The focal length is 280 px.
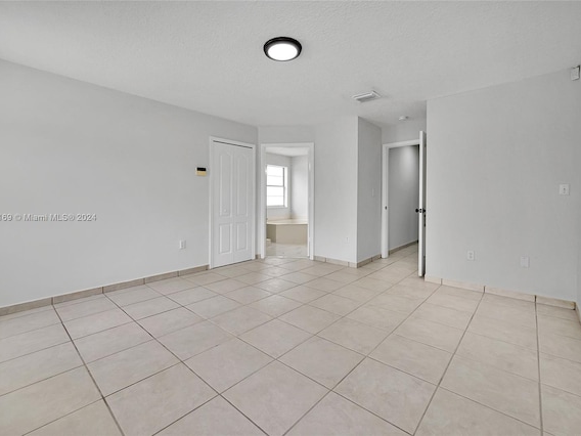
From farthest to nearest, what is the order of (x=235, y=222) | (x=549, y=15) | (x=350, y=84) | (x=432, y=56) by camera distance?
(x=235, y=222) → (x=350, y=84) → (x=432, y=56) → (x=549, y=15)

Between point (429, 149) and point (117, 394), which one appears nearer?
point (117, 394)

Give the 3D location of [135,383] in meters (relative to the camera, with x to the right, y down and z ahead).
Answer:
(-0.99, 1.06, 1.79)

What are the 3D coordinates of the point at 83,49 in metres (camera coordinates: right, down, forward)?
(-1.90, -1.55, 2.58)

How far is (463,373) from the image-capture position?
1.88m

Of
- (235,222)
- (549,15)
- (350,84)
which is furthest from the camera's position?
(235,222)

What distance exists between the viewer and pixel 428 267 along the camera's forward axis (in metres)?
3.90

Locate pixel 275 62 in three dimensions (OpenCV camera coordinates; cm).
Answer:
(-15, -155, 279)

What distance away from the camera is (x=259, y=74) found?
3.05 meters

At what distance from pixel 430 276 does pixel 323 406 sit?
2905 mm

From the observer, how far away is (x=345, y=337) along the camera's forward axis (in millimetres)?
2362

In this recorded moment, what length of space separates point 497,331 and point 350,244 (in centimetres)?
258

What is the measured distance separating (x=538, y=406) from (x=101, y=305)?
151 inches

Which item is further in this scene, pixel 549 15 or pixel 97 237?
pixel 97 237

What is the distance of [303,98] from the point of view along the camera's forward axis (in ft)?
12.5

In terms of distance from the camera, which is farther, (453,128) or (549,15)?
(453,128)

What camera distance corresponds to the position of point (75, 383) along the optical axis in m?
1.80

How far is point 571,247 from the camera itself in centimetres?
292

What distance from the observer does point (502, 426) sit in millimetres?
1434

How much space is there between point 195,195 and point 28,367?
2.86 m

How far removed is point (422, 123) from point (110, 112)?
4675 millimetres

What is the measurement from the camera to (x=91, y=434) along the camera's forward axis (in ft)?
4.62

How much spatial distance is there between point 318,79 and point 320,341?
2.73 metres
